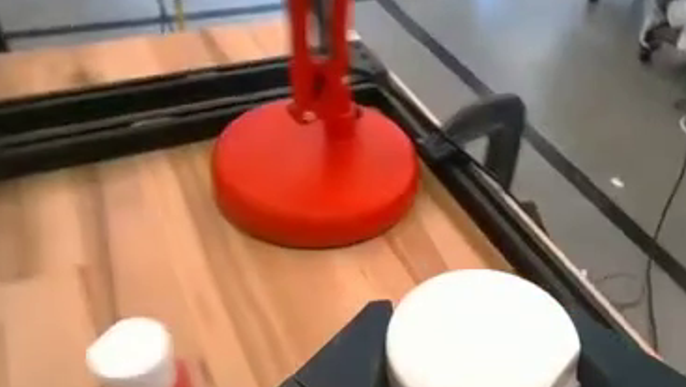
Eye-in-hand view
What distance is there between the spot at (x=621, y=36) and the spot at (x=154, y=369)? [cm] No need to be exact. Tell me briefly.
roughly 290 cm
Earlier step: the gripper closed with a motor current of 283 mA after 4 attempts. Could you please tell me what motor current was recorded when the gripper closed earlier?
The recorded motor current was 283 mA.
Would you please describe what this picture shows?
A wooden tabletop with a black frame along its edges holds a red stand with a round base and a small white-topped item, while another white-topped item sits between dark gripper fingers in the foreground.
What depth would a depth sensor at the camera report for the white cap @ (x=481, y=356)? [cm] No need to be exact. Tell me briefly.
8 cm or so.
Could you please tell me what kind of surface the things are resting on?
A wooden tabletop
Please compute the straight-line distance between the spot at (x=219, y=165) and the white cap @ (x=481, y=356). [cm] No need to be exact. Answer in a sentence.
It comes to 36 cm.
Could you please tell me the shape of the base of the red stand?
Round, like a disc
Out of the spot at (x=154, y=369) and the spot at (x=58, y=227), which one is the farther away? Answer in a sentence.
It's the spot at (x=58, y=227).
